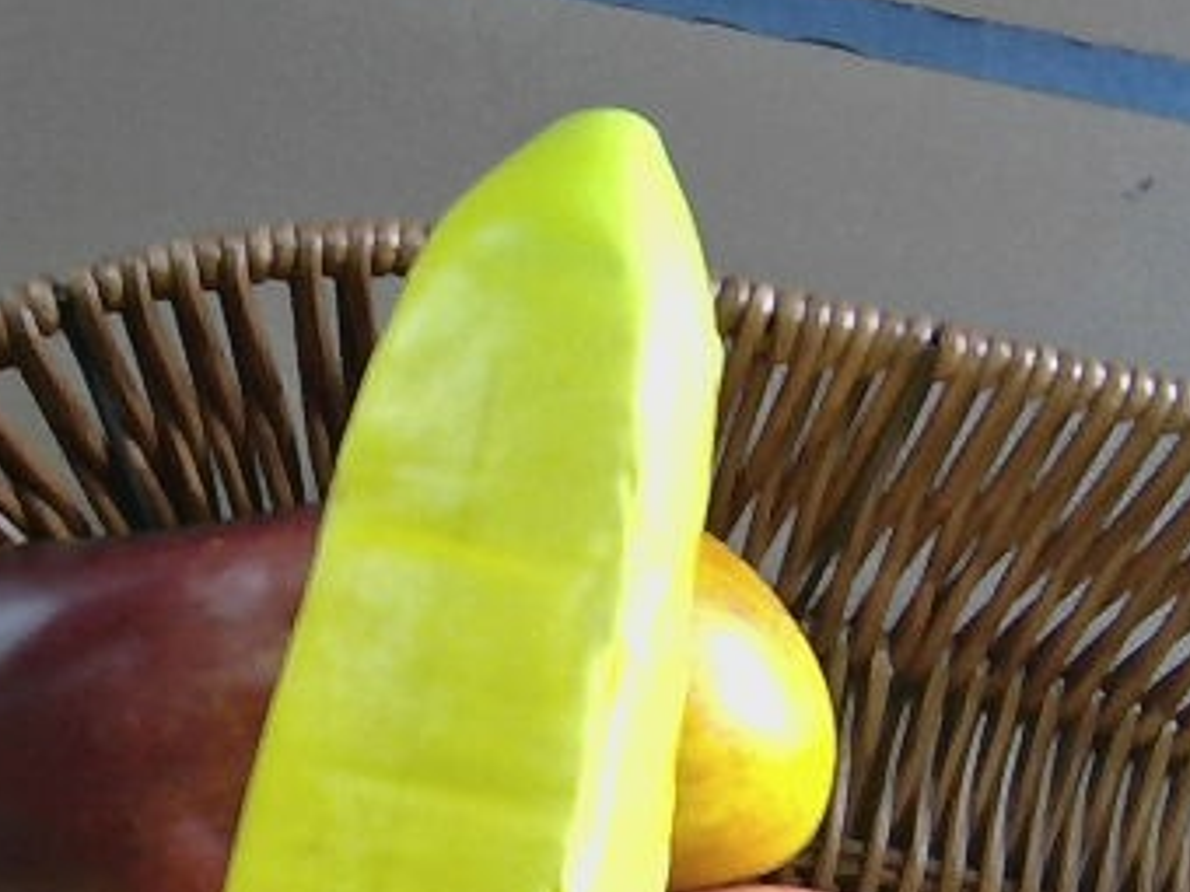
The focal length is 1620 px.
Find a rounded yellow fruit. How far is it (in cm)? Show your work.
Position in the image: (754, 774)
Opposite edges: (749, 877), (767, 584)
Apparent size = sqrt((767 - 749)^2 + (877 - 584)^2) = 294 px
Real size: about 3.5 cm
Depth = focal length * real size / apparent size = 1620 * 3.5 / 294 = 19.3 cm
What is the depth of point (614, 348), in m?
0.152
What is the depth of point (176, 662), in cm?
17.6
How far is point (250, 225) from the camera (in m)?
0.246
